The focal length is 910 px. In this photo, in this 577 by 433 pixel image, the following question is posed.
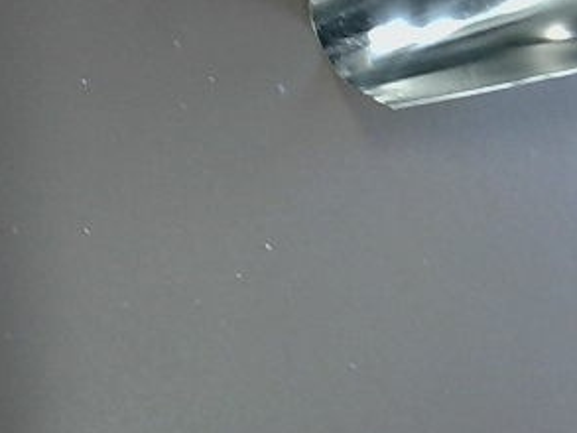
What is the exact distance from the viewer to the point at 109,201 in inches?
13.77

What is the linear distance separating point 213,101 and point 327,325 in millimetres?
101

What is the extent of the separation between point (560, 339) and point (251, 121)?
16.0 centimetres

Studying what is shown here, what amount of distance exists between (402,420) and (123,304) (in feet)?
0.408

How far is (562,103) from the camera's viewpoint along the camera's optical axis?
370 mm

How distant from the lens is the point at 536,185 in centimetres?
37.4

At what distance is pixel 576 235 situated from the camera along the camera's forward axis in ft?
1.242

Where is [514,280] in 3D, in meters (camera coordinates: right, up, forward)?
(0.094, -0.026, 0.378)

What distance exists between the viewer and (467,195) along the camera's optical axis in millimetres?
370

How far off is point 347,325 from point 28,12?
0.173m

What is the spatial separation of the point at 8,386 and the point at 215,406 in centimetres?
8.0

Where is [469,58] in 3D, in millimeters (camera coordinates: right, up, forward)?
(69, 60, 342)

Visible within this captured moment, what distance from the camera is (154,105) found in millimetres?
347

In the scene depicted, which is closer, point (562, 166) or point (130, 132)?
point (130, 132)

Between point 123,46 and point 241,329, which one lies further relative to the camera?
point 241,329

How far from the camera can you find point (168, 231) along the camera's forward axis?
1.164 feet

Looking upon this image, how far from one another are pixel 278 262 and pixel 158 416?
77 mm

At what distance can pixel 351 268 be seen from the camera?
1.206 ft

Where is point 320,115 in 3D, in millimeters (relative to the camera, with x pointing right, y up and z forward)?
(12, 40, 356)

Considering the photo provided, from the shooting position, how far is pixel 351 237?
1.199 ft

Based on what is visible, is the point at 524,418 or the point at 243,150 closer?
the point at 243,150
